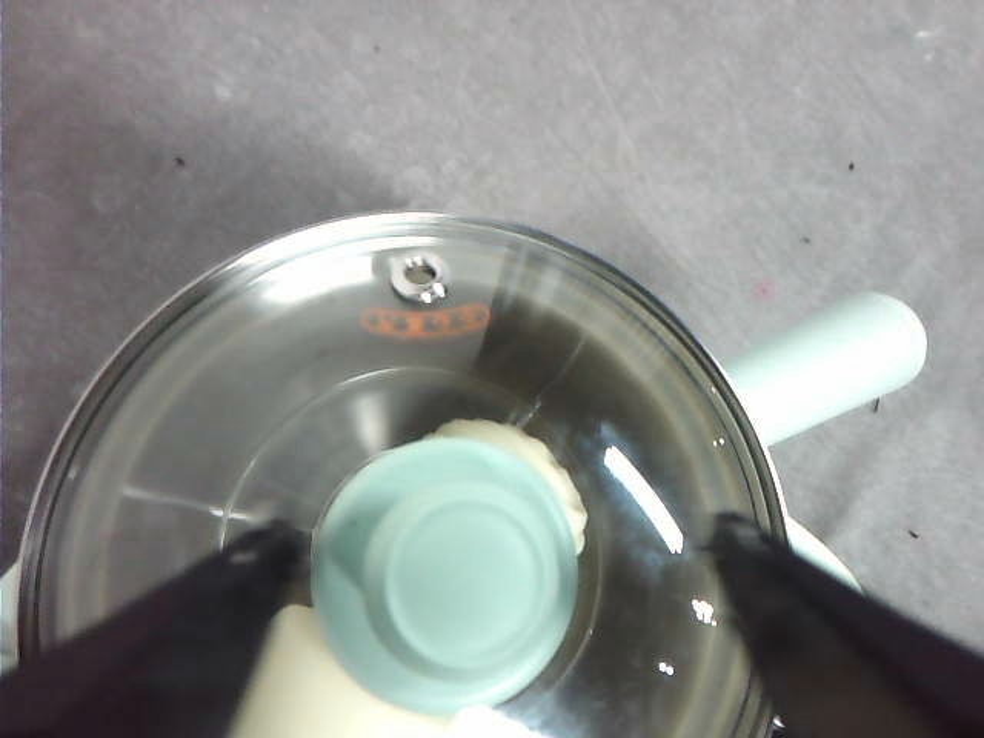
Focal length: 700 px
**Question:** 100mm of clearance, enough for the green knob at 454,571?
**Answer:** Yes.

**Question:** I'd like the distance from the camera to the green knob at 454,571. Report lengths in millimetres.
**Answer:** Approximately 105mm.

